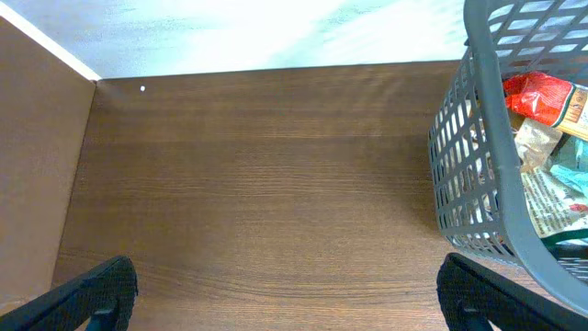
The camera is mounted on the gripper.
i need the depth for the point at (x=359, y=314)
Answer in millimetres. That's 450 millimetres.
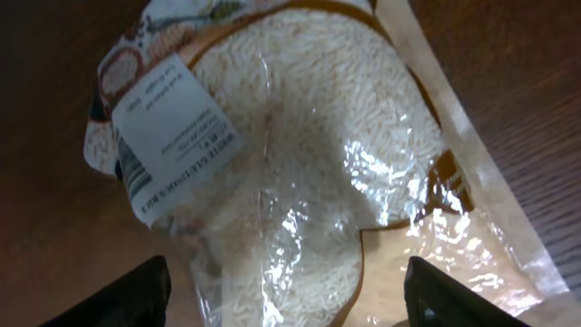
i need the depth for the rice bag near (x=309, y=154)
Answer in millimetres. That's 98 millimetres.
